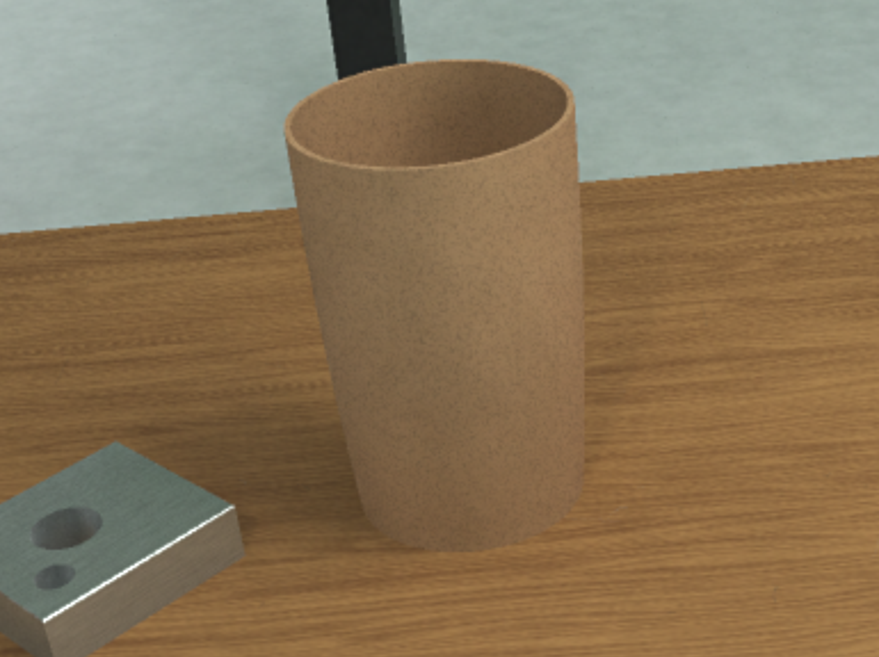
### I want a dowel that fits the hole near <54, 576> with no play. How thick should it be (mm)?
17 millimeters

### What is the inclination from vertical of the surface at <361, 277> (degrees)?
1 degree

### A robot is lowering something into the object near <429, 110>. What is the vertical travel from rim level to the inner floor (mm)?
186 millimeters

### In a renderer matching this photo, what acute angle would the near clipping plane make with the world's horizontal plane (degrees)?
61 degrees

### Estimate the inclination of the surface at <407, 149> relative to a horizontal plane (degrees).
89 degrees

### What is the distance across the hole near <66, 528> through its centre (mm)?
32 millimeters

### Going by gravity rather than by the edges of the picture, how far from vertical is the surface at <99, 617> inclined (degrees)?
0 degrees

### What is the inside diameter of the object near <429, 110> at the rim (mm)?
115 millimeters

